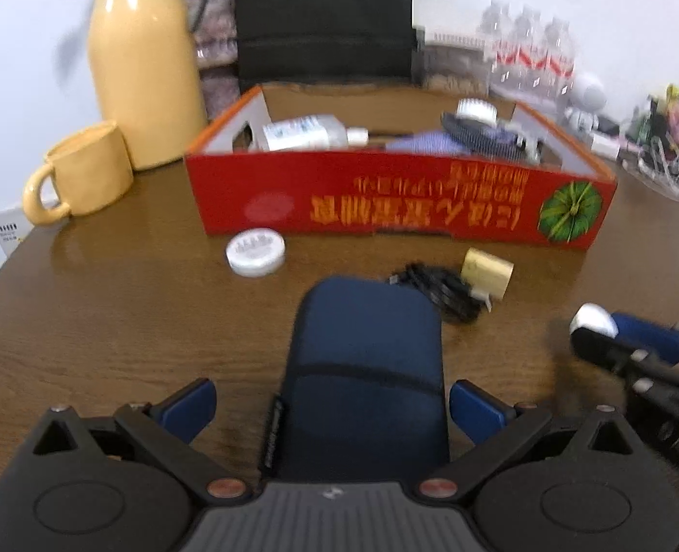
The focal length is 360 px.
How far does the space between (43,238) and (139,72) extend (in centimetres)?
21.0

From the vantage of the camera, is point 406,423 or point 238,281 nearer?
point 406,423

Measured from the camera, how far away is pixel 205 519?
0.05 metres

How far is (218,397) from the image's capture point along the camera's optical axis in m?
0.16

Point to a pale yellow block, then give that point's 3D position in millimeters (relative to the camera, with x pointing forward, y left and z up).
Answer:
(486,274), at (208, -90, 2)

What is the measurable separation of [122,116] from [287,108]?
201mm

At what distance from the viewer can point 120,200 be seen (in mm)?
330

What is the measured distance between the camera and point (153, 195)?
331mm

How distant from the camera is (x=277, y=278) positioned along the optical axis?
0.23m

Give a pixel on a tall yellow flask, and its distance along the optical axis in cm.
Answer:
[144,68], 31.1 cm

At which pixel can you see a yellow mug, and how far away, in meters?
(81, 170), 0.285 meters

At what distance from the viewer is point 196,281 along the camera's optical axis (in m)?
0.23

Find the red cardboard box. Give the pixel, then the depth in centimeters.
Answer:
(401, 199), 23.7 centimeters

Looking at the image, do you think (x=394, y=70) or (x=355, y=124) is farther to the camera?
(x=394, y=70)

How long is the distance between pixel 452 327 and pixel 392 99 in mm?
308

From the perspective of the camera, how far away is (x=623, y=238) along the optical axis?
0.28 meters

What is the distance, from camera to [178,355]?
0.18 metres

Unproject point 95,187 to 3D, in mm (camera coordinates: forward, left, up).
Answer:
(304, 252, 96)

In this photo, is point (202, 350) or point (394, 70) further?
point (394, 70)

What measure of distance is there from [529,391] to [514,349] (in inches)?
1.12

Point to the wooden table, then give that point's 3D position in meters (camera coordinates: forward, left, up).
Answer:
[115, 311], at (0.209, 0.151, -0.022)

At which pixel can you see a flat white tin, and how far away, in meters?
[256,252], 0.236 meters

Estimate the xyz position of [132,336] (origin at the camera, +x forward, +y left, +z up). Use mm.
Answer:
(193, 127, -36)
